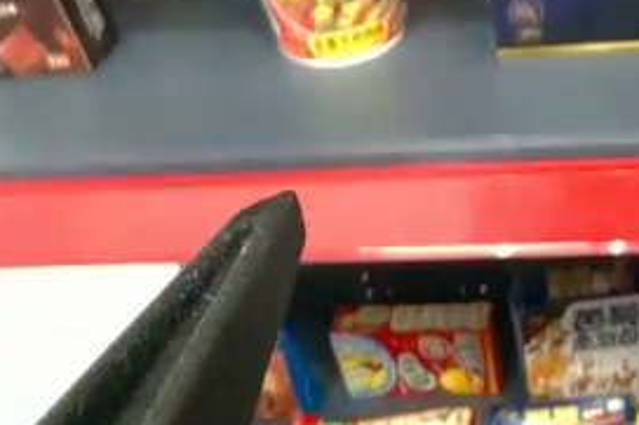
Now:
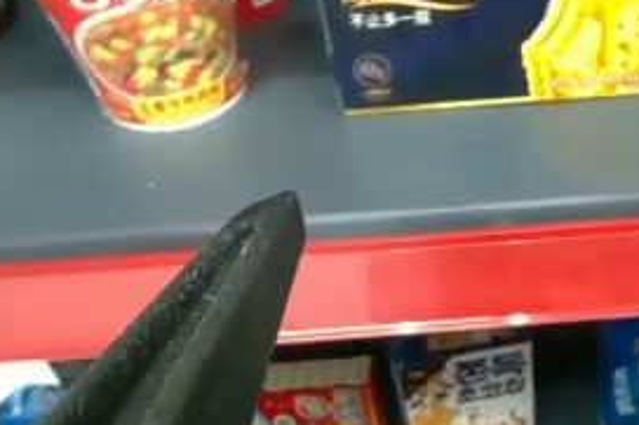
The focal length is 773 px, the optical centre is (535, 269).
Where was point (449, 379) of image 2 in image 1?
[567, 326]
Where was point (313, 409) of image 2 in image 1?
[435, 350]
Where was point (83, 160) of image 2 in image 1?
[264, 90]
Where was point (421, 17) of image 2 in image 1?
out of view
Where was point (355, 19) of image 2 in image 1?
out of view
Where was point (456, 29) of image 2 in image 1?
out of view
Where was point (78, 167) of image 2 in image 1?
[261, 96]
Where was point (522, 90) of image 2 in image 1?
out of view
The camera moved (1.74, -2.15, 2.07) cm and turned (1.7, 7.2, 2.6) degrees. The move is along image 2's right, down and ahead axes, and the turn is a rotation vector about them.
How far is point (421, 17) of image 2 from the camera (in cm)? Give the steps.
In image 1: out of view, so can't triangulate
Estimated depth ≈ 33.4 cm
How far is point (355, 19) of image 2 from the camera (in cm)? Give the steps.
In image 1: out of view, so can't triangulate
Estimated depth ≈ 33.1 cm
